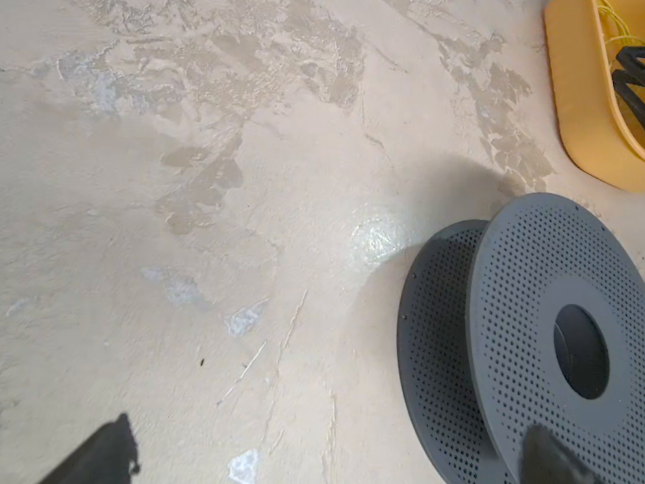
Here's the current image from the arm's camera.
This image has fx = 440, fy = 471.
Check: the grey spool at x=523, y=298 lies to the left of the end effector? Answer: No.
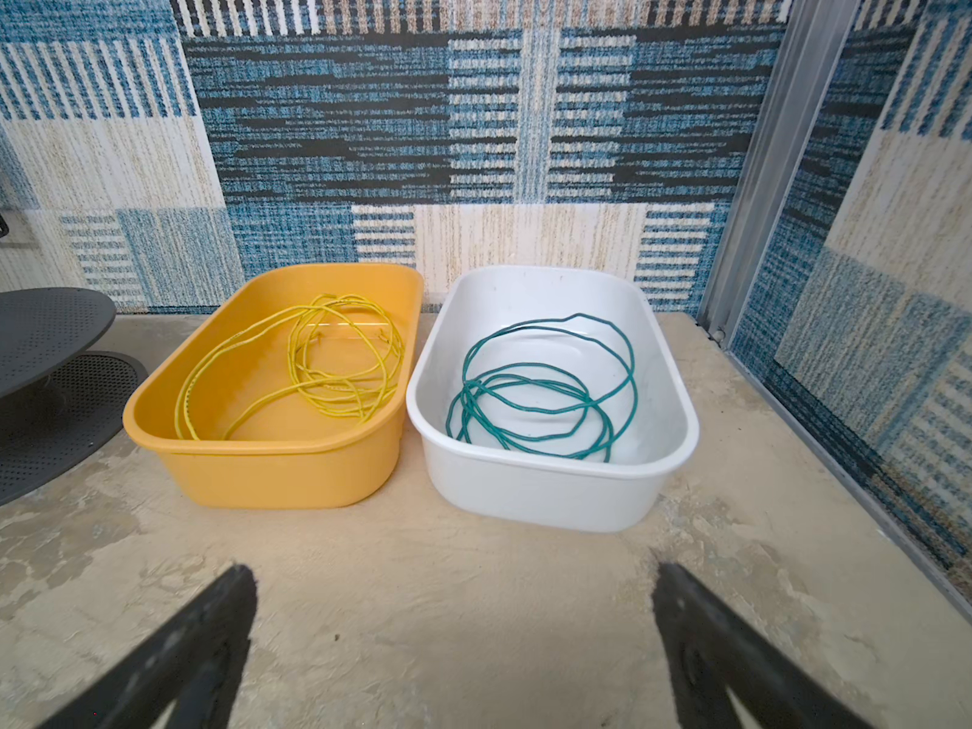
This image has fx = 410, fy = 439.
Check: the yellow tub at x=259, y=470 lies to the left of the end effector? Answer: Yes.
